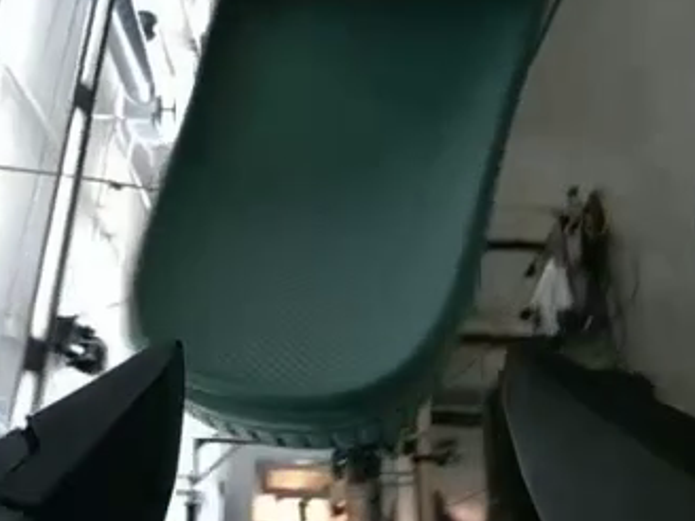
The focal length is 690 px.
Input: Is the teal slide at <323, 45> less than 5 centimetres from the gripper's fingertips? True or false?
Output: false
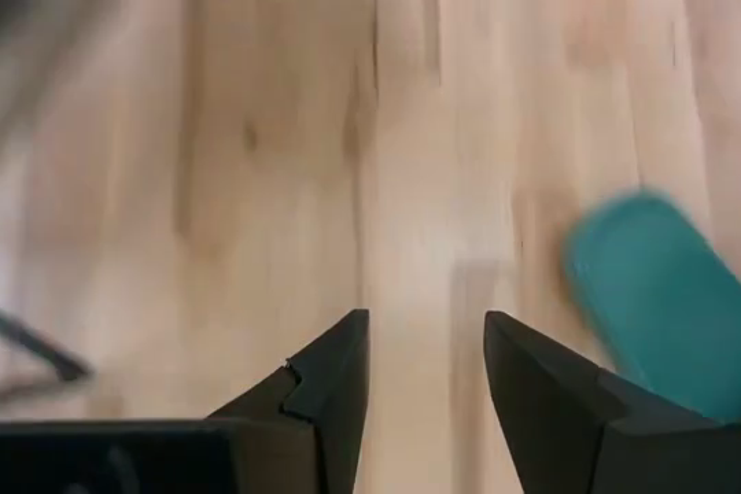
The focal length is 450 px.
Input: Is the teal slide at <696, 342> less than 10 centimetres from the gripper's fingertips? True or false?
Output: false
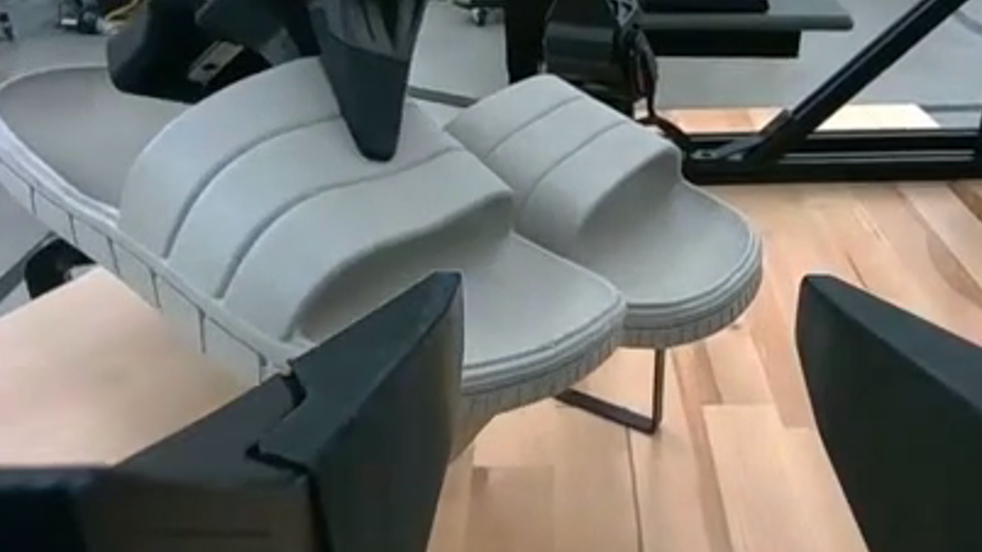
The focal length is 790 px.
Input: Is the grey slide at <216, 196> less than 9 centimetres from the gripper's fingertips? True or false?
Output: false
